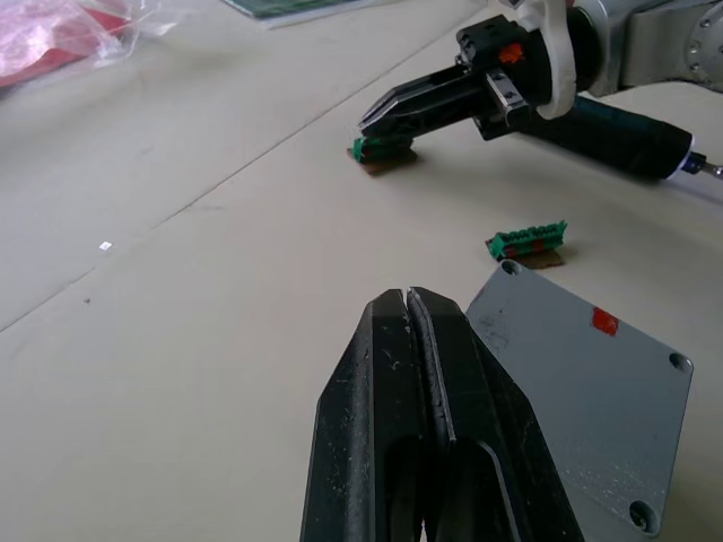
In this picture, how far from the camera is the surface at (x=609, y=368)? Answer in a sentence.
In camera coordinates, the surface at (x=609, y=368) has a depth of 15.0 cm.
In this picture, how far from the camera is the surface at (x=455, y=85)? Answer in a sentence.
In camera coordinates, the surface at (x=455, y=85) has a depth of 25.5 cm.
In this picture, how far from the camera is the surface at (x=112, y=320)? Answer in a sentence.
In camera coordinates, the surface at (x=112, y=320) has a depth of 19.7 cm.
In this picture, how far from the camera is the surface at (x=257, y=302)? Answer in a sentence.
In camera coordinates, the surface at (x=257, y=302) has a depth of 21.4 cm.
